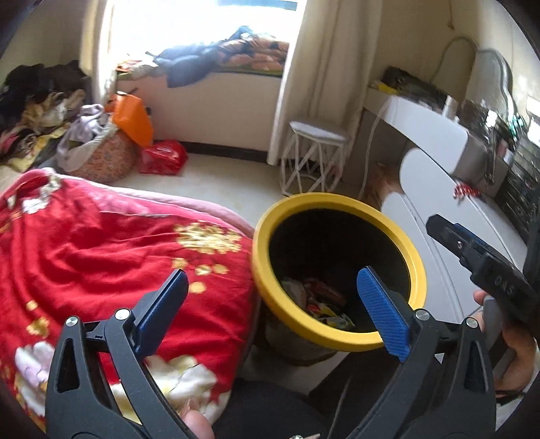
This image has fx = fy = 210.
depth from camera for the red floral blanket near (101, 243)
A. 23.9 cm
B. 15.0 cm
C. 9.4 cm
A
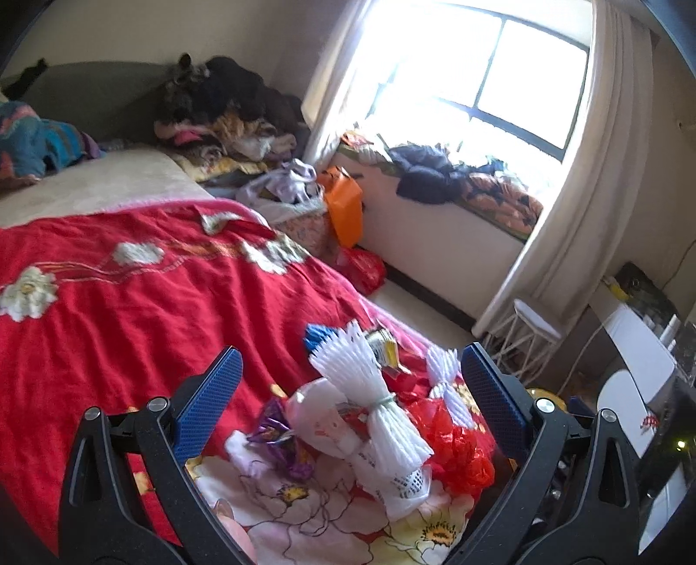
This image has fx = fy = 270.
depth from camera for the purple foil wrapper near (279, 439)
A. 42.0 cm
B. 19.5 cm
B
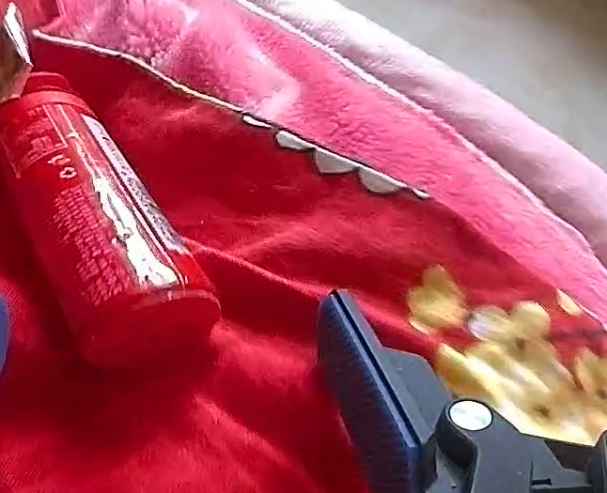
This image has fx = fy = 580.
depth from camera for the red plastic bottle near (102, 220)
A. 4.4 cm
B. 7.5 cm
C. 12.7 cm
C
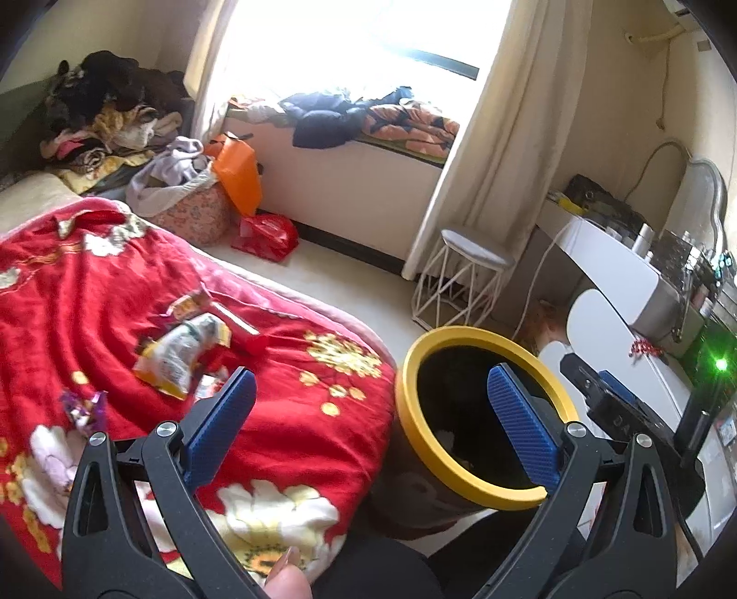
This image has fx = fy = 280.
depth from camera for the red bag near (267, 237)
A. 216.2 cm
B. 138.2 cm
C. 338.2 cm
B
